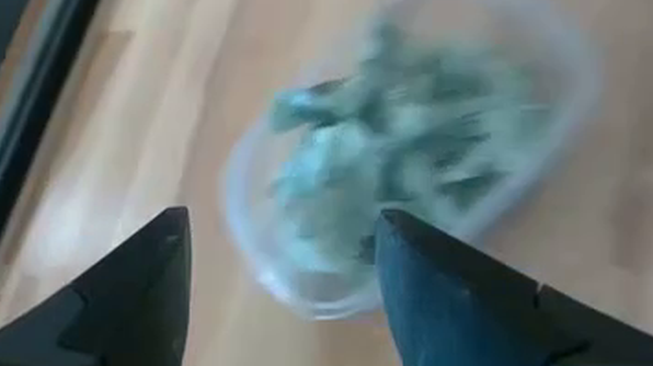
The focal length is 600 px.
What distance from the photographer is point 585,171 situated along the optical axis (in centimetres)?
24.9

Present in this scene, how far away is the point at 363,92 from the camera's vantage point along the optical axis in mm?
242

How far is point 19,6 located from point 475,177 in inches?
81.21

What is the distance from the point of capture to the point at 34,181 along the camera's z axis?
373mm

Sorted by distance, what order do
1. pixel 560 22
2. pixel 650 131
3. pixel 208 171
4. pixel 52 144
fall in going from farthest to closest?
1. pixel 52 144
2. pixel 208 171
3. pixel 560 22
4. pixel 650 131

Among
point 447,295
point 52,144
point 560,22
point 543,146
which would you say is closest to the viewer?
point 447,295

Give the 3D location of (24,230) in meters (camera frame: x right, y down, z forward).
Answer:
(-0.193, 0.032, 0.361)

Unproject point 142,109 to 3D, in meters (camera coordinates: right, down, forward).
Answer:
(-0.114, -0.045, 0.356)

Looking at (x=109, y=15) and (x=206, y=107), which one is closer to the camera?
(x=206, y=107)

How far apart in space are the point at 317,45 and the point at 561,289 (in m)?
0.166

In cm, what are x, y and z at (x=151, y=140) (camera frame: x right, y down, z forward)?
(-10.5, -2.5, 34.5)

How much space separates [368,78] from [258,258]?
0.085 m

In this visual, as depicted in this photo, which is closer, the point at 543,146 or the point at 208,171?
the point at 543,146

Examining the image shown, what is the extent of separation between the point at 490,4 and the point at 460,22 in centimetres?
1.5

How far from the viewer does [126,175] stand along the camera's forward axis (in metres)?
0.343

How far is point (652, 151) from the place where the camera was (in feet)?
0.798

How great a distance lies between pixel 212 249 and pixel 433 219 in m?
0.122

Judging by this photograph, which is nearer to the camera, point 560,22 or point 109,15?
point 560,22

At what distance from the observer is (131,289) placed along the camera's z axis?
7.2 cm

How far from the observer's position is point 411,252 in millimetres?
93

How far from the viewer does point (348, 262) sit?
0.761 ft

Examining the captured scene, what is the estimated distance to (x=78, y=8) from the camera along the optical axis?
0.398 metres

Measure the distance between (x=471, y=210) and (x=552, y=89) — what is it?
0.271ft
